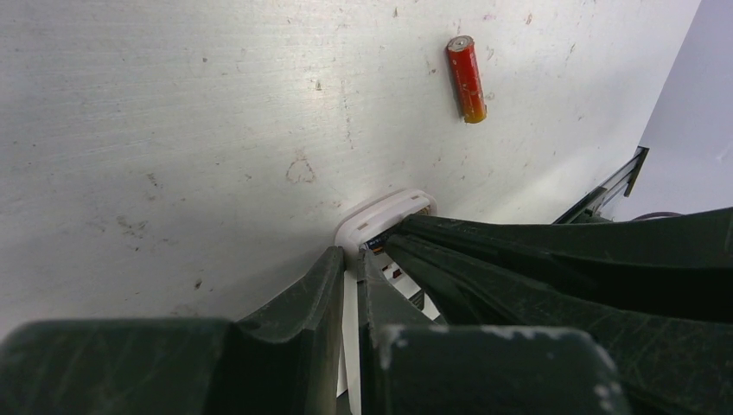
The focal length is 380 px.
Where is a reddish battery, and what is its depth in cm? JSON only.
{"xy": [462, 52], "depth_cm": 15.3}
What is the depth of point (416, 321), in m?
0.078
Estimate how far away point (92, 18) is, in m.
0.074
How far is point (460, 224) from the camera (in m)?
0.142
